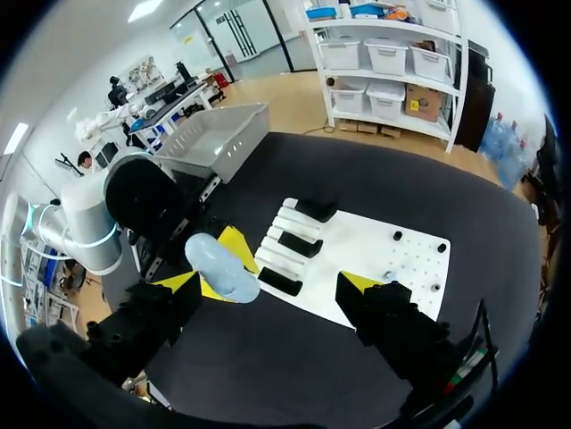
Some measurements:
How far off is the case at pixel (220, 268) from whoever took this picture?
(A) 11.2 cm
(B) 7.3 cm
A
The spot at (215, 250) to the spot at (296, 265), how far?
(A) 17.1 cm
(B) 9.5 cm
A
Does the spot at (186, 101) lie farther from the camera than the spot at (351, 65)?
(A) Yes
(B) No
A
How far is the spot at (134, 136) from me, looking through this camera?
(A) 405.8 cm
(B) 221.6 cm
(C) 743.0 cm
B
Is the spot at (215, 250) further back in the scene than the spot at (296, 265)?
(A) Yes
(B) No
B
